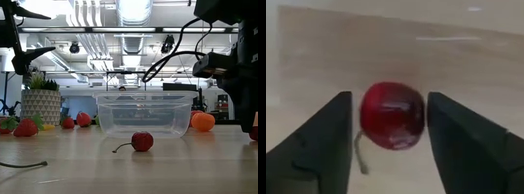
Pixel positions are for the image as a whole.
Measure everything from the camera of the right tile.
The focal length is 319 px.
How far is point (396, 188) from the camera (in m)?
0.134
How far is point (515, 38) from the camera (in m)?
0.101
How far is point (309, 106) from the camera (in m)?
0.124
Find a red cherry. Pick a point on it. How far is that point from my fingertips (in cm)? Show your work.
Where the fingertips would meet: at (399, 106), depth ≈ 10.9 cm
Red cherry: at (392, 114), depth ≈ 10.1 cm
Ahead = object depth - fingertip depth = 10.1 - 10.9 = -0.8 cm
Right of the fingertips ≈ -0.3 cm
Down from the fingertips ≈ 0.1 cm
Total distance = √(ahead² + right² + down²) = √((-0.8)² + (-0.3)² + 0.1²) = 0.9 cm
